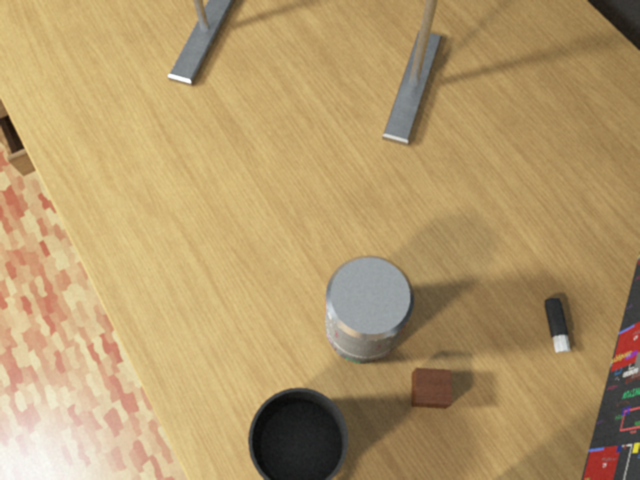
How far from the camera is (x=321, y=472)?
0.530 m

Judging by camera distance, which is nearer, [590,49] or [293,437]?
[293,437]

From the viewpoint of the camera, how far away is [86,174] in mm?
656

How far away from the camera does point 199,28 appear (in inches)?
28.34

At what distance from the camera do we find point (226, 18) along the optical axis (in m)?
0.737

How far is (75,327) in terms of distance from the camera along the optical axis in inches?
50.79

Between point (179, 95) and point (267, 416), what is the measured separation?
39.1cm

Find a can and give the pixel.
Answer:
(367, 308)

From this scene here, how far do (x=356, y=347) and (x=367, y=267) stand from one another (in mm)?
71

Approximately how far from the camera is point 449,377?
21.14 inches

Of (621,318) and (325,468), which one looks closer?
(325,468)

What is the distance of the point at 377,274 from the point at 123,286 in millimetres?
277

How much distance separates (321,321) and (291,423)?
0.337 feet

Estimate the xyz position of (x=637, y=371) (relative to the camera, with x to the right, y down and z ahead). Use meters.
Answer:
(0.275, 0.114, 0.505)

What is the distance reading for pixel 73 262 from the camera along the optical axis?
1.349 meters

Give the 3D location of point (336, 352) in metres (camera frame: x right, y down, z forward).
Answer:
(0.016, 0.110, 0.572)

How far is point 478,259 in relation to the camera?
2.010 feet

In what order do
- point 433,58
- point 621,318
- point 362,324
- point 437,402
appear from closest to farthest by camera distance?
point 362,324 → point 437,402 → point 621,318 → point 433,58
